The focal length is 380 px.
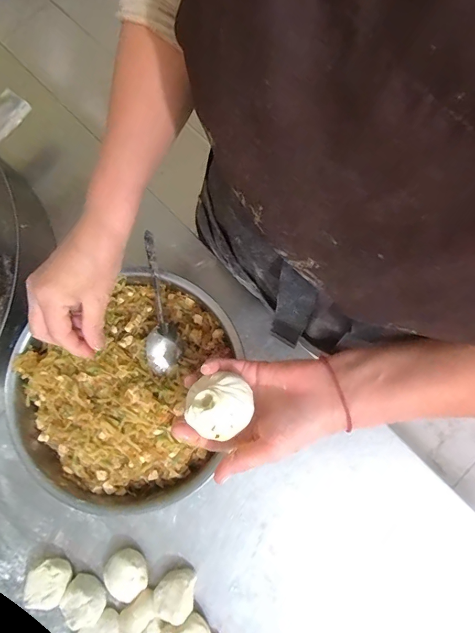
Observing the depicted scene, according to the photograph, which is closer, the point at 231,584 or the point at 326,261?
the point at 326,261

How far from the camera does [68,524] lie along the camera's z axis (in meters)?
0.458

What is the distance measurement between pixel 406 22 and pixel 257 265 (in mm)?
213

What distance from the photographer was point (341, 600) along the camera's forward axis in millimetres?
451

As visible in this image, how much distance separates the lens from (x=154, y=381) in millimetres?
399

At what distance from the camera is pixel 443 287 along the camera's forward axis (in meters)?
0.189

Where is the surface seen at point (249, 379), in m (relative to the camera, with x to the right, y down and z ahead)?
(0.011, 0.056, 0.338)

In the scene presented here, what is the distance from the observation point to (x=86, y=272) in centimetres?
32.9

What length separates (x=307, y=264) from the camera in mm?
233

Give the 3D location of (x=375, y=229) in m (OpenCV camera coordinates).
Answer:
(0.070, -0.044, 0.191)

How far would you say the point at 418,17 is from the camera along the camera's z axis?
0.127 meters

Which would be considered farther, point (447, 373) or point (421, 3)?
point (447, 373)

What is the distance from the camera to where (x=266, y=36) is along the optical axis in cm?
17.2

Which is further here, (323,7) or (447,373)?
(447,373)

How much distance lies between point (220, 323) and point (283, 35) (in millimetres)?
293

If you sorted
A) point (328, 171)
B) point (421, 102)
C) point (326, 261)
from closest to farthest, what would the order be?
point (421, 102)
point (328, 171)
point (326, 261)

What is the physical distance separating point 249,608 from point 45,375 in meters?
0.354

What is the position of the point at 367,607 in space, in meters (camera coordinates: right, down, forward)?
(0.157, 0.353, 0.456)

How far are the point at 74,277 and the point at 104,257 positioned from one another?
1.21 inches

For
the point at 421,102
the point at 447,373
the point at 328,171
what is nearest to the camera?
the point at 421,102

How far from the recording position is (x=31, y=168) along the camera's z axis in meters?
0.576

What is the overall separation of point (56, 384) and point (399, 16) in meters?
0.427

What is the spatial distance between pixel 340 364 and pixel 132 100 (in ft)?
0.926
